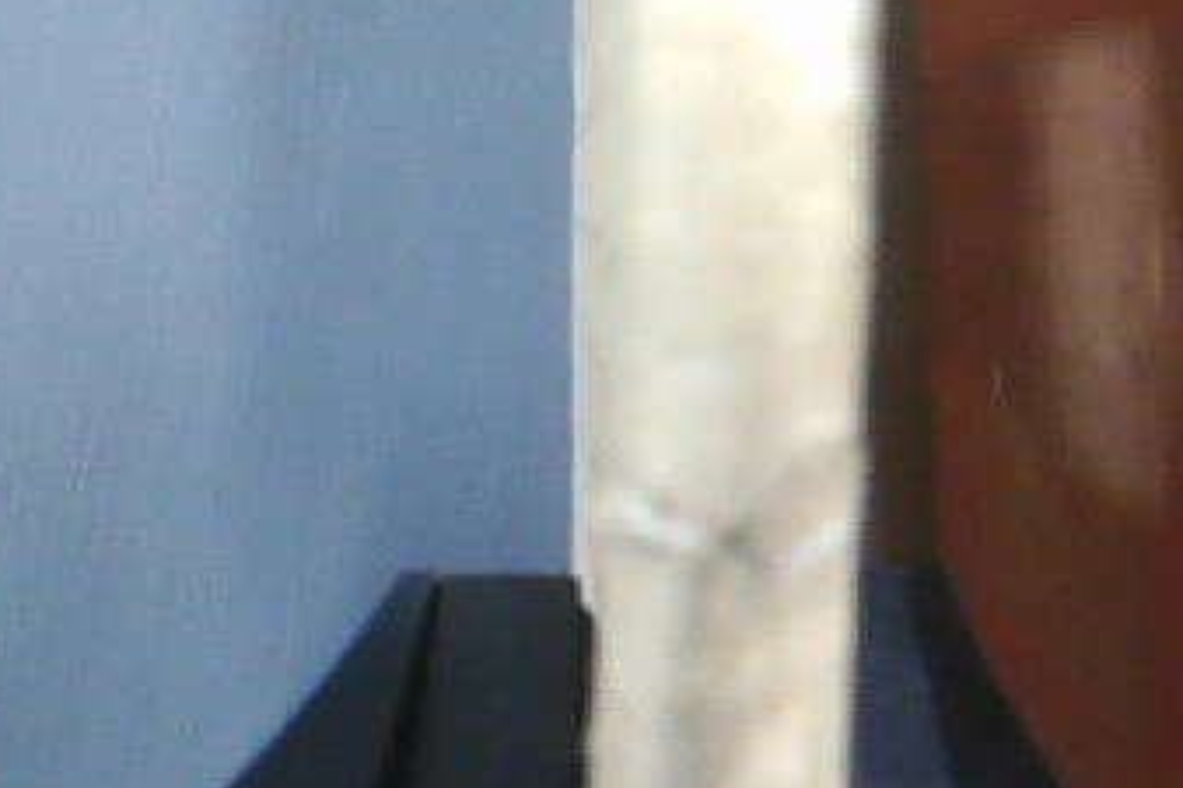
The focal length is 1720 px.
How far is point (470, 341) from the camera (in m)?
0.371
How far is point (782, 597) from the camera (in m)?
0.085
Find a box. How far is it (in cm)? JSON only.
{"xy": [715, 127], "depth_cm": 8.4}
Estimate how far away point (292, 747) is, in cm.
9.5
